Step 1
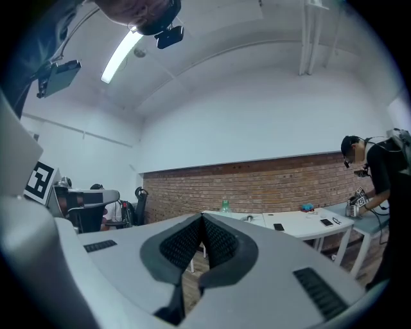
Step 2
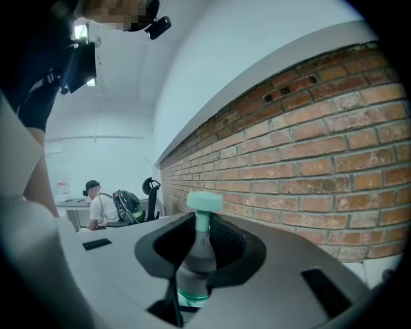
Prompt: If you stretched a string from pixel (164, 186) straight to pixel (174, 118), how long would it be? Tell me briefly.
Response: Estimated: 1.462 m.

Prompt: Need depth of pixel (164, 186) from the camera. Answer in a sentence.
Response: The camera is 1.881 m from pixel (164, 186).

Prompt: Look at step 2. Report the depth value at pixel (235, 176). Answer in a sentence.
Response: It's roughly 0.461 m from the lens.

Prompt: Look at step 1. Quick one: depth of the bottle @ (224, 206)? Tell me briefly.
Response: Looks like 0.908 m.

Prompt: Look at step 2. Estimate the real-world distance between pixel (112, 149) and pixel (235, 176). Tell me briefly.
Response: Just about 2.531 m.

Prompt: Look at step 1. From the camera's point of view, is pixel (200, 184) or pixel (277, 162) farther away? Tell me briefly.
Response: Pixel (200, 184), I'd say.

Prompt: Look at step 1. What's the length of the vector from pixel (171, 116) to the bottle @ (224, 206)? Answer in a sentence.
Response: They're about 2.041 m apart.

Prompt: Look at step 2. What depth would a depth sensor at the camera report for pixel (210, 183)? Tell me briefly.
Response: 0.626 m or so.

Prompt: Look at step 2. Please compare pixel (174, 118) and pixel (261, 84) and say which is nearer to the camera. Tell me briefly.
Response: Closer: pixel (261, 84)

